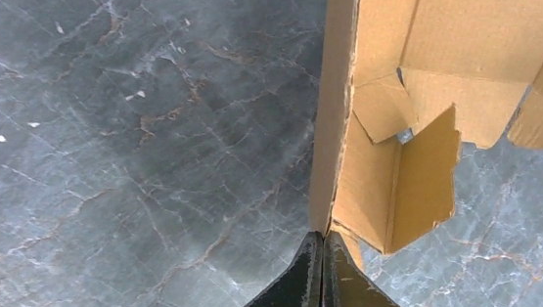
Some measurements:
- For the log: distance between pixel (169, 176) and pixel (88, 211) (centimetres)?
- 3.9 centimetres
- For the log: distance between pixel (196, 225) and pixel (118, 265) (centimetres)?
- 4.0 centimetres
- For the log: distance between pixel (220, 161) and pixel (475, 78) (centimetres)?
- 17.2 centimetres
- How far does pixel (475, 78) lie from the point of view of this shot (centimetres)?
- 26.6 centimetres
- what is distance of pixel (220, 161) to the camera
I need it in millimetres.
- 230 millimetres
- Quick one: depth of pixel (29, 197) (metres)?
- 0.197 metres
